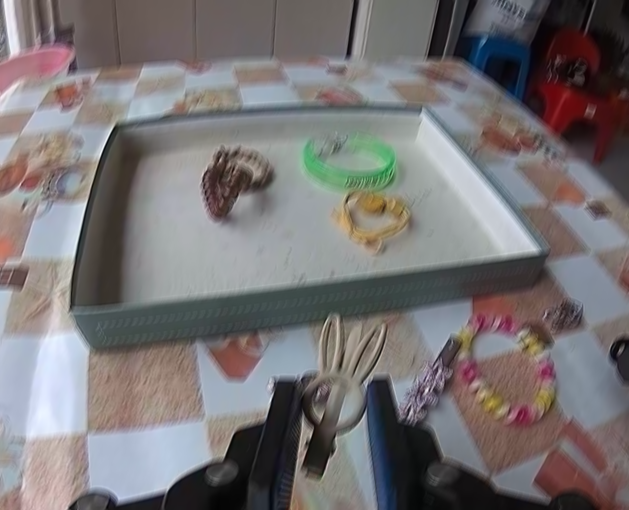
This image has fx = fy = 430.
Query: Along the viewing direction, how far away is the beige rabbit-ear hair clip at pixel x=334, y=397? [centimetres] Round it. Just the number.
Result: 12
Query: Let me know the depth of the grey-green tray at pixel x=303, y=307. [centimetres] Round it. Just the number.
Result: 22
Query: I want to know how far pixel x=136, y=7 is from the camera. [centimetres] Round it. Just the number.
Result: 121
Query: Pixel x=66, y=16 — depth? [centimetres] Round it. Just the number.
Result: 114
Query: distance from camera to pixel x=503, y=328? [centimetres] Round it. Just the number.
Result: 24
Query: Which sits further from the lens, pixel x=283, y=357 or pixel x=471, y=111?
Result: pixel x=471, y=111
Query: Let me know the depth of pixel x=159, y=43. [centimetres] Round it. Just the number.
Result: 134
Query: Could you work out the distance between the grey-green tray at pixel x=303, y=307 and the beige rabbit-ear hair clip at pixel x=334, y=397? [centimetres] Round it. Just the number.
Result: 10
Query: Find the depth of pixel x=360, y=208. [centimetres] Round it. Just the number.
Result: 31
